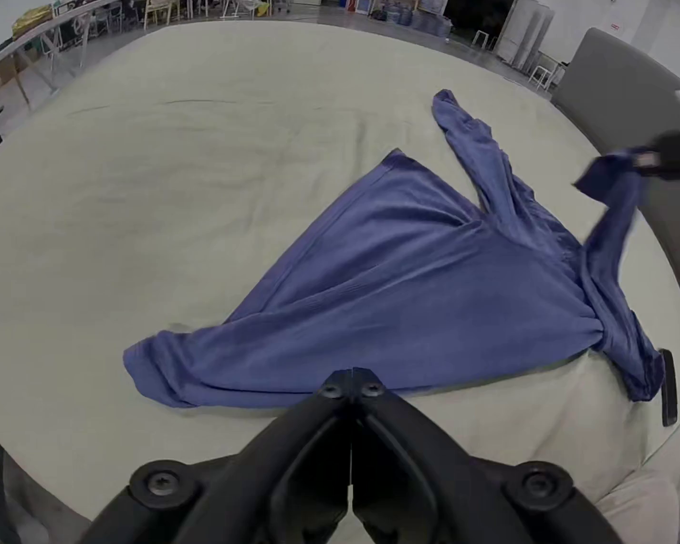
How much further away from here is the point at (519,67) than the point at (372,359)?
It's 373 centimetres deeper.

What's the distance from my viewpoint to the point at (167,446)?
The depth is 15 centimetres.

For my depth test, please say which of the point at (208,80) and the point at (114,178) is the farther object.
The point at (208,80) is the more distant one.

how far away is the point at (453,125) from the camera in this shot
It's about 42 centimetres away.

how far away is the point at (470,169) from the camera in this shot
Roughly 36 centimetres.

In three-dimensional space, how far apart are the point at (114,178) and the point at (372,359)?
~37 centimetres

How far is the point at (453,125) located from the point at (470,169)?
~13 centimetres

